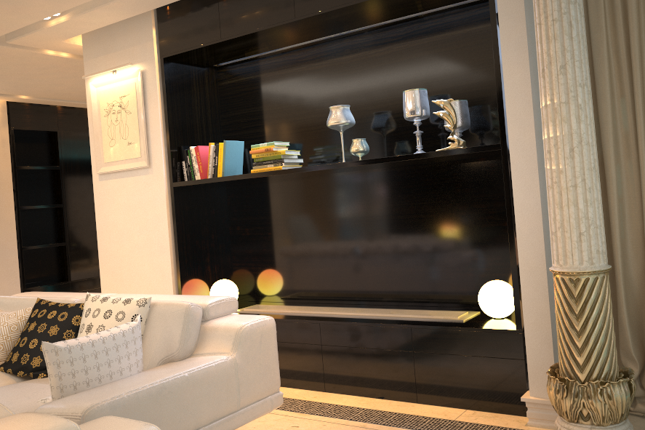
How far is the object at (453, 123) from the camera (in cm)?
359.9
